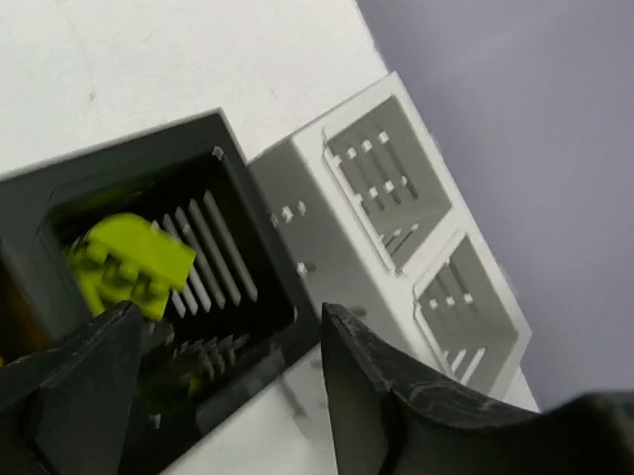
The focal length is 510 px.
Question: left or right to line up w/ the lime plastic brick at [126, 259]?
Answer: Left.

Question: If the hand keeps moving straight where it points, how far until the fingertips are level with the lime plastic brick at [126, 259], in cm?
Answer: 5.5 centimetres.

